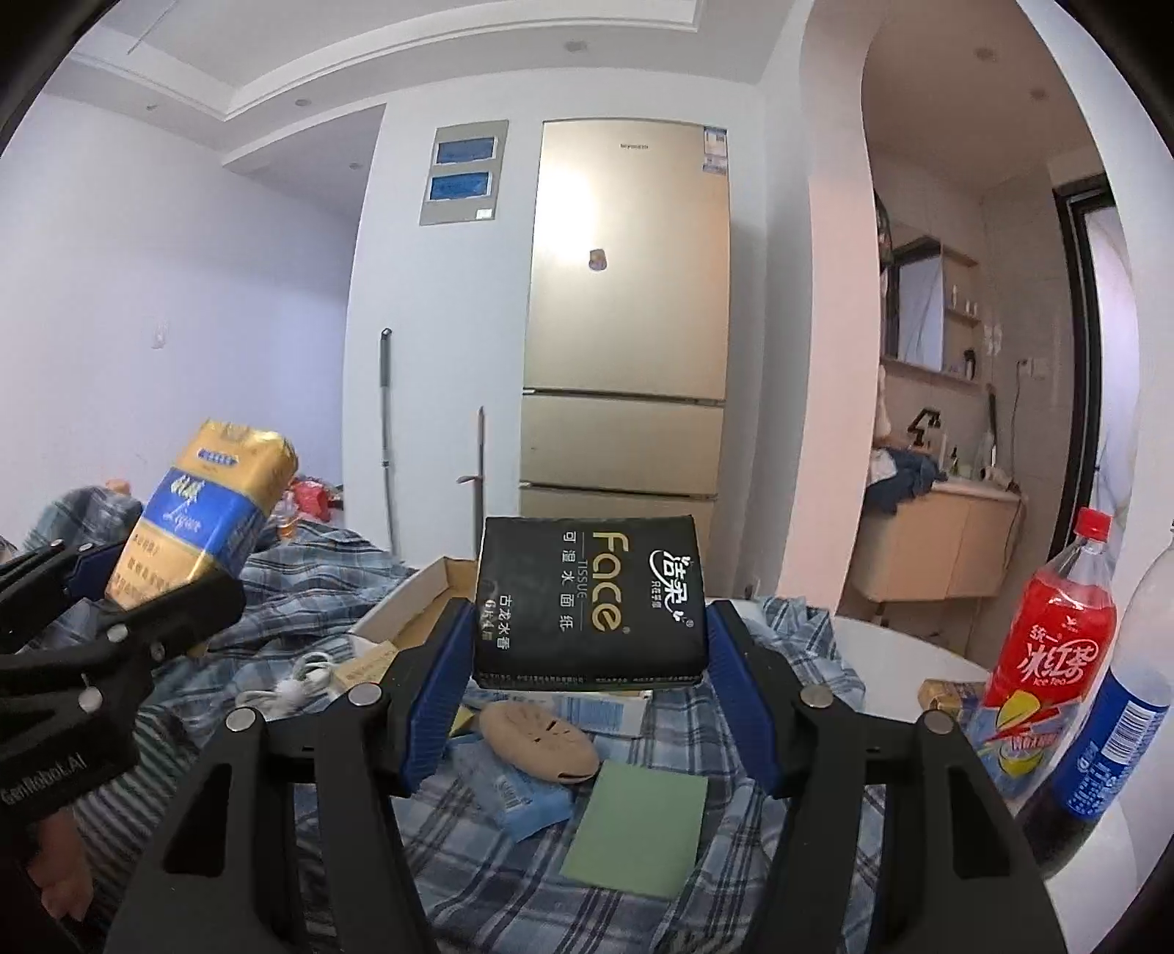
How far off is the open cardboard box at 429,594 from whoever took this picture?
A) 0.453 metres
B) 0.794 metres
A
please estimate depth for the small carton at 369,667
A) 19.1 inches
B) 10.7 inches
B
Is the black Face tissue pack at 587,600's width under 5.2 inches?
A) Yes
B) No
A
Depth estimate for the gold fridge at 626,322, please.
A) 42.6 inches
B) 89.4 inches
A
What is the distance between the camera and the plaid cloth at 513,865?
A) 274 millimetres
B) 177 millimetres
B
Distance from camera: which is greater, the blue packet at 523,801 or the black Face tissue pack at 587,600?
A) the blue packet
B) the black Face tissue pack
A
